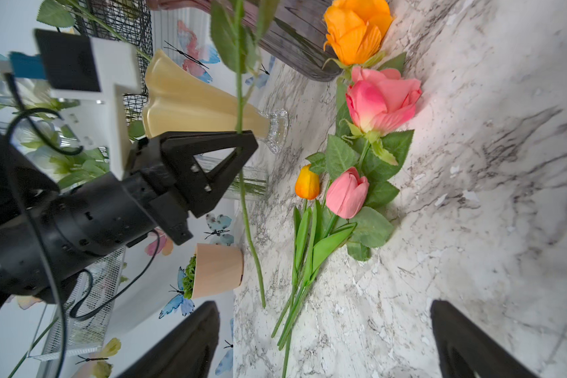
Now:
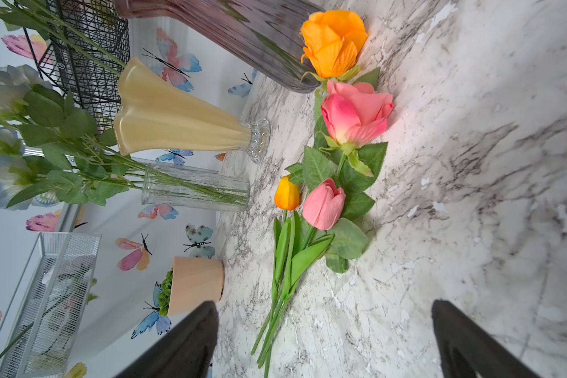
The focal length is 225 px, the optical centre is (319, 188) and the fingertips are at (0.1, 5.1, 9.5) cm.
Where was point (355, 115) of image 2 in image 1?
[382, 102]
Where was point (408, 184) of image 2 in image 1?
[436, 172]
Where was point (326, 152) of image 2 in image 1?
[349, 140]
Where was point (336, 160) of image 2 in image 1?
[359, 149]
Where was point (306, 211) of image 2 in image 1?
[328, 200]
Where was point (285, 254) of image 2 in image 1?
[305, 242]
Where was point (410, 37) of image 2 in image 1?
[440, 19]
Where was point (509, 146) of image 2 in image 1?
[550, 131]
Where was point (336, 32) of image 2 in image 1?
[360, 17]
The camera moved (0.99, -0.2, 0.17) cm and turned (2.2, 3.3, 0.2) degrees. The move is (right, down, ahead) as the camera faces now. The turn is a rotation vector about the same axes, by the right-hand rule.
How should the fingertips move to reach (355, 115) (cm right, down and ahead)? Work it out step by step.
Match in image 1: (382, 102)
Lens distortion: small
Without the rotation = (382, 102) rotated by (-2.2, -3.3, -0.2) degrees = (367, 113)
Shift in x = 367 - 355 = 12 px
Pixels from centre = 367 - 319 = 48 px
Depth = (focal length × move right - pixels from centre × move ahead) / shift = (225 × 0.99 - 48 × 0.17) / 12 = (222.75 - 8.16) / 12 = 214.59 / 12 = 17.9 cm
Right of the camera ≈ 2.9 cm
Down from the camera ≈ -5.4 cm
From the fingertips = (right, down, depth) - fingertips = (2.9, -5.4, 17.9) - (0.1, 5.1, 9.5) = (2.8, -10.5, 8.4) cm
Between the fingers? no
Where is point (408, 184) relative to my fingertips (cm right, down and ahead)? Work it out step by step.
Match in image 1: (436, 172)
Lens distortion: small
Without the rotation = (436, 172) rotated by (-2.2, -3.3, -0.2) degrees = (420, 181)
Shift in x = 420 - 408 = 12 px
Pixels from centre = 420 - 319 = 101 px
Depth = (focal length × move right - pixels from centre × move ahead) / shift = (225 × 0.99 - 101 × 0.17) / 12 = (222.75 - 17.17) / 12 = 205.58 / 12 = 17.1 cm
Right of the camera = (x - centre x) × depth / focal length = (408 - 319) × 17.1 / 225 = 6.8 cm
Down from the camera = (y - centre y) × depth / focal length = (184 - 188) × 17.1 / 225 = -0.3 cm
From the fingertips = (right, down, depth) - fingertips = (6.8, -0.3, 17.1) - (0.1, 5.1, 9.5) = (6.7, -5.4, 7.6) cm
Between the fingers? no
